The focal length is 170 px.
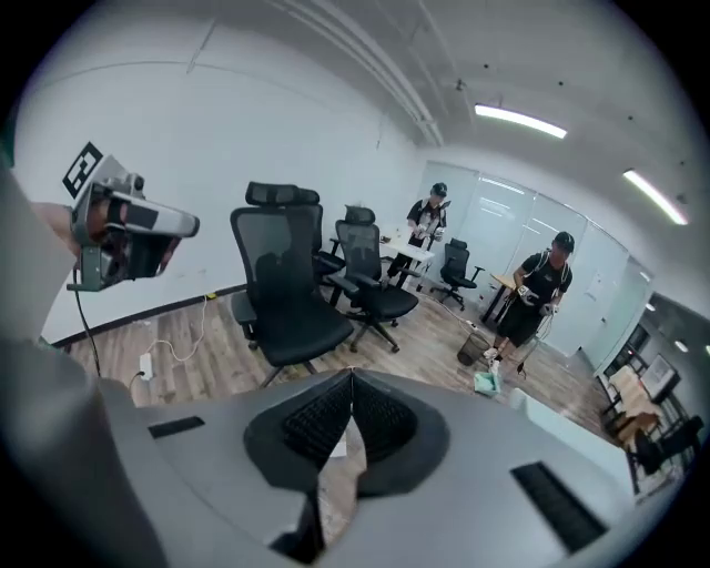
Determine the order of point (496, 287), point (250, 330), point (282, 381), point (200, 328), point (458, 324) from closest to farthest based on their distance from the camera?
point (250, 330) < point (282, 381) < point (200, 328) < point (458, 324) < point (496, 287)

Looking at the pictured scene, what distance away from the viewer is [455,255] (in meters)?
2.665

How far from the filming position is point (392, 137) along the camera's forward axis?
2.171 metres

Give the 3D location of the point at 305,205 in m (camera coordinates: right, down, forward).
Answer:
(-0.529, -0.885, 1.669)

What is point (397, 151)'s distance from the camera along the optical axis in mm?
2397

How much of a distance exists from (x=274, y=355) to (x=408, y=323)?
1.529 m

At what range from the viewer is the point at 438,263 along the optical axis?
3083mm

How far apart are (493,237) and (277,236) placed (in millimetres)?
3345

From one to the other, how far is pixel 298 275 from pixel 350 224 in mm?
648

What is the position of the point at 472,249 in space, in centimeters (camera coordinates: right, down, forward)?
(218.3, -71.2, 269.6)

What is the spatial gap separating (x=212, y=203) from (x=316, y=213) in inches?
41.98

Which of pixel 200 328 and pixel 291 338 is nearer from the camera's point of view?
pixel 291 338

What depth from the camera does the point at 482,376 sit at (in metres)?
1.270

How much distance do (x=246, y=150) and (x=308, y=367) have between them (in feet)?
6.057

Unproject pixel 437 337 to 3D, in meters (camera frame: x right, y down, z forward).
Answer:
(0.922, 0.560, 1.703)

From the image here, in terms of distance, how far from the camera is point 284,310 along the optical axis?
0.932 meters

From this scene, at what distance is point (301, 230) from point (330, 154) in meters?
1.376

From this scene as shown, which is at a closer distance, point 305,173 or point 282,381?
point 282,381

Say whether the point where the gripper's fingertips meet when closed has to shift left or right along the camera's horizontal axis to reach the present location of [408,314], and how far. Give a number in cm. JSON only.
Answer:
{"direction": "right", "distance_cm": 67.9}

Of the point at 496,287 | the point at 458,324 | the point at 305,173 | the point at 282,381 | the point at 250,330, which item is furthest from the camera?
the point at 496,287

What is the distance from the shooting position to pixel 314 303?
1.044 metres

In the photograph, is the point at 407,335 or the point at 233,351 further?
the point at 407,335

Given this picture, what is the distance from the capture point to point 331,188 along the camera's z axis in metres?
1.904

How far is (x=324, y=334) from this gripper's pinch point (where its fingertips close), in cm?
77.5

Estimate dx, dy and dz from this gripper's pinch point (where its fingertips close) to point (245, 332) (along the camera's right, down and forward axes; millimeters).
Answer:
(-532, 170, 624)

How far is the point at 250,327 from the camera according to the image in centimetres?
81.5

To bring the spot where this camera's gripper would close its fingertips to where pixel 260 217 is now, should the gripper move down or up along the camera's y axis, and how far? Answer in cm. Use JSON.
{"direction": "up", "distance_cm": 44.6}
